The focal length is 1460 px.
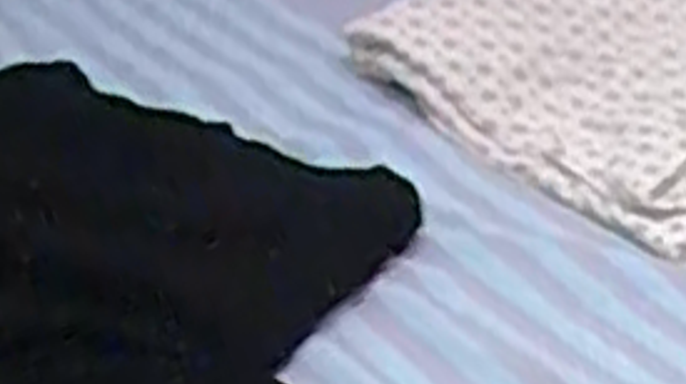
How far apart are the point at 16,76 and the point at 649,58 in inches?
15.62

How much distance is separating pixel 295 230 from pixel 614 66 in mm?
262

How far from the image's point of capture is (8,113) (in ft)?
2.70

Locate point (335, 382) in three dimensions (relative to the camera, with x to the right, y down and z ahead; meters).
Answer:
(-0.003, 0.086, 0.659)

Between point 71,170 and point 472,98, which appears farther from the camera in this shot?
point 472,98

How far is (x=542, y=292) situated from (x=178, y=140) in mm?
216

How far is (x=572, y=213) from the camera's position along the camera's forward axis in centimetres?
81.2

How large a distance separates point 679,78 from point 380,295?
0.30 metres

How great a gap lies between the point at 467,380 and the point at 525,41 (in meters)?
0.31

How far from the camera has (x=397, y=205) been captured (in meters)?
0.81

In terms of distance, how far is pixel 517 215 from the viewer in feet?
2.65

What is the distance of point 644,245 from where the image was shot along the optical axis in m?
0.79

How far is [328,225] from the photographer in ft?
2.64

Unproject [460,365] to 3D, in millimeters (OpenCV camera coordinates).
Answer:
(54, 81, 678)

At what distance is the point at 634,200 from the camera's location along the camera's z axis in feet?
2.66

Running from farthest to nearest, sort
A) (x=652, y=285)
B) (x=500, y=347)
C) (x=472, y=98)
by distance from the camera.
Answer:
1. (x=472, y=98)
2. (x=652, y=285)
3. (x=500, y=347)

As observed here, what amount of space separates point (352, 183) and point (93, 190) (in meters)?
0.14

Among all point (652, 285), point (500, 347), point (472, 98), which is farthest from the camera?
point (472, 98)

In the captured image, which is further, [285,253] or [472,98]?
[472,98]

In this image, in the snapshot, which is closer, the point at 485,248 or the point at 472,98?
the point at 485,248

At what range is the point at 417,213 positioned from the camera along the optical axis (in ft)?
2.63

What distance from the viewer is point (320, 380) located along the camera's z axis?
2.173 ft

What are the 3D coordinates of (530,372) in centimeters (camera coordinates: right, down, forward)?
(8.9, 8.6, 69.5)
